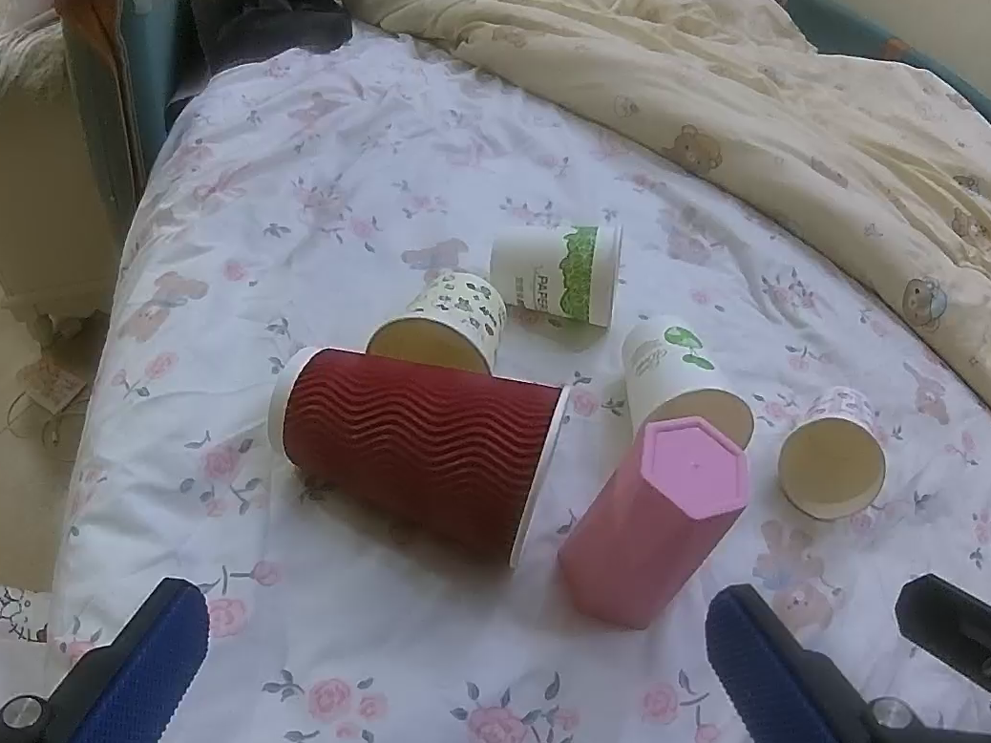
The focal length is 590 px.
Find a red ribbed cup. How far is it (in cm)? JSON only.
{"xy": [443, 449], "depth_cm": 24.2}
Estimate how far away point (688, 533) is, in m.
0.214
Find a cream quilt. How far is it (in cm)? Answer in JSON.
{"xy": [862, 156], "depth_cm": 57.5}
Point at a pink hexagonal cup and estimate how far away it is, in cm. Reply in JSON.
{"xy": [677, 492], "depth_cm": 21.3}
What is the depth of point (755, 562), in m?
0.296
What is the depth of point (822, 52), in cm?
102.7
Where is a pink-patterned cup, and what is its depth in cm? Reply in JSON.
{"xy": [831, 457], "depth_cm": 30.2}
